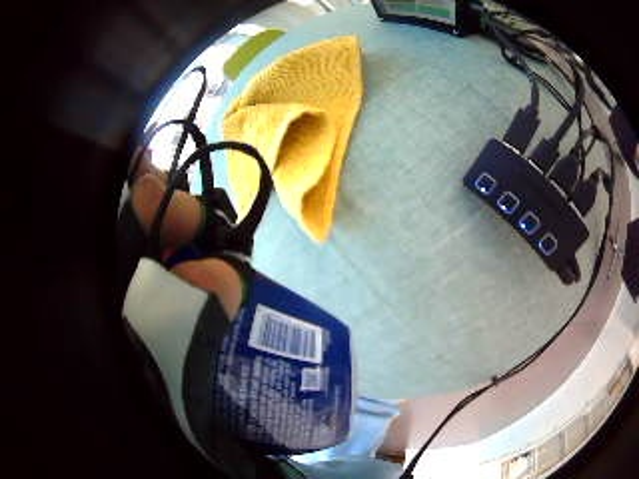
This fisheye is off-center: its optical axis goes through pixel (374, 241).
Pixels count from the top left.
i need the depth for the spot at (x=328, y=140) 0.12m
How long would a straight line from the spot at (x=342, y=160) to the spot at (x=328, y=142) be? 0.02m
does the camera sit more than 0.22m from the spot at (x=342, y=160)
Yes or no? No
I want to know how far the spot at (x=308, y=212) is from the camera. 0.14m
Taking depth into account, what's the distance between the spot at (x=308, y=212) and the spot at (x=284, y=190)? 0.03m
